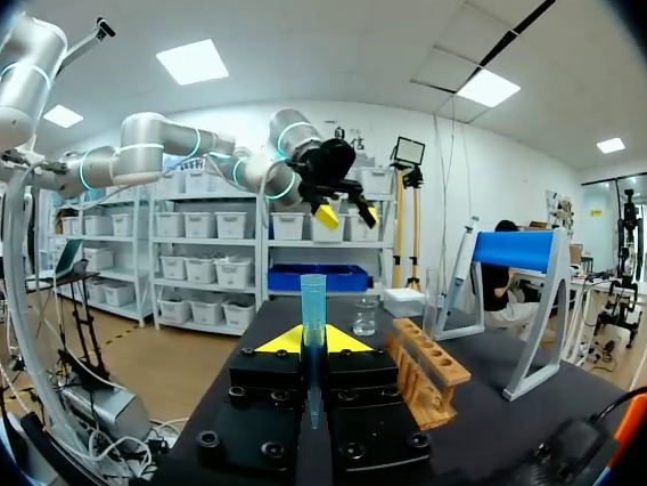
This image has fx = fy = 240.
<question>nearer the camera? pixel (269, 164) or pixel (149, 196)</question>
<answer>Weighing pixel (269, 164) against pixel (149, 196) for camera distance, the nearer is pixel (269, 164).</answer>
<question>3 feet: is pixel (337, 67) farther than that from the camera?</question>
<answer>Yep.</answer>
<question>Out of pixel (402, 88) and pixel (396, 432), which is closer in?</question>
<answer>Of pixel (402, 88) and pixel (396, 432), the shallower in depth is pixel (396, 432).</answer>
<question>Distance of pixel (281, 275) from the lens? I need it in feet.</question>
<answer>Looking through the camera, pixel (281, 275) is about 6.5 feet away.</answer>
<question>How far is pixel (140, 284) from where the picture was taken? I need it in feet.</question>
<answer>Along the camera's viewing axis, pixel (140, 284) is 6.8 feet out.</answer>
